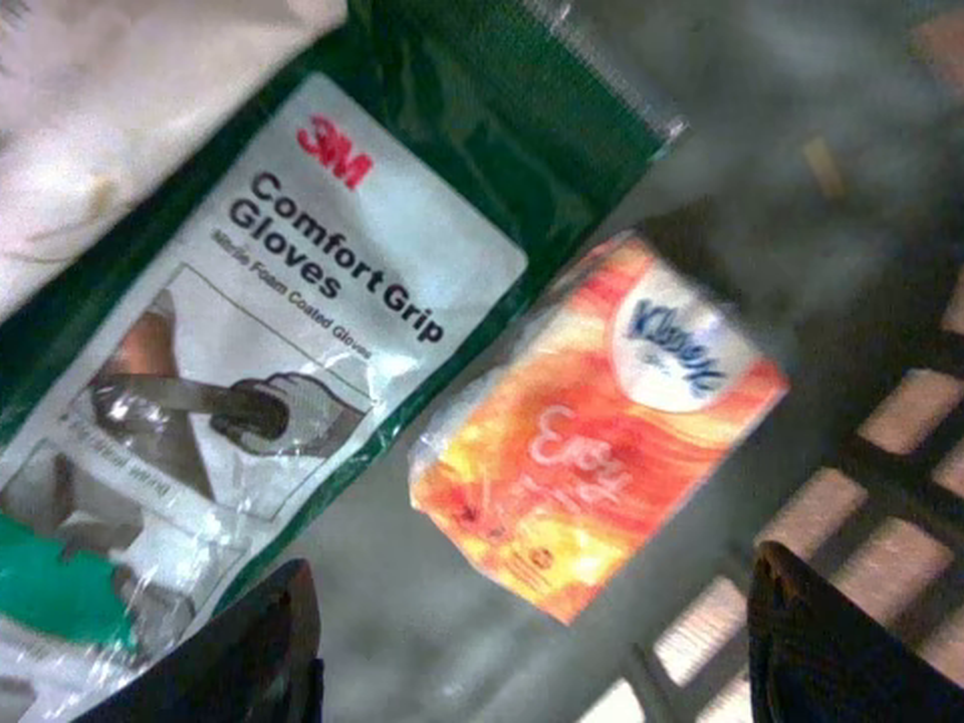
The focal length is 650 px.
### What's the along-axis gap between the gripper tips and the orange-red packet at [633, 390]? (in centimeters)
4.8

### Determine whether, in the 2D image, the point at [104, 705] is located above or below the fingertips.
below

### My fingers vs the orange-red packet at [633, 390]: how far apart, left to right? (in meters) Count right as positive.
+0.025

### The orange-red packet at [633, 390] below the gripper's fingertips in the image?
no

